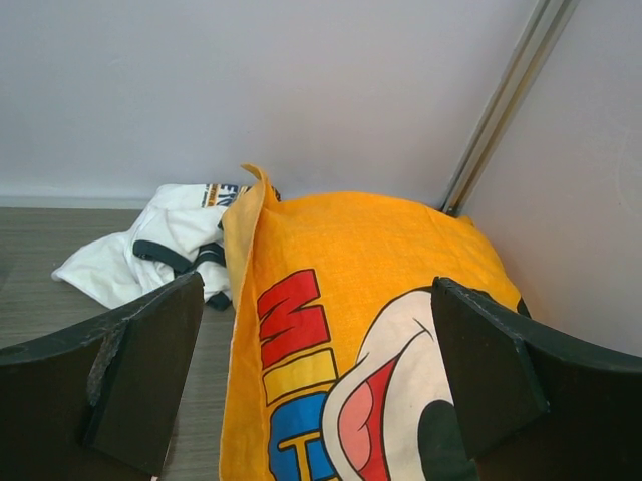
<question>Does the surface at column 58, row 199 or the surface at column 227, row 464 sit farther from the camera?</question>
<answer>the surface at column 58, row 199</answer>
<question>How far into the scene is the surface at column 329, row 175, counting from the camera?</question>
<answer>652 mm</answer>
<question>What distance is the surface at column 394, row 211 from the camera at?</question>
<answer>456 mm</answer>
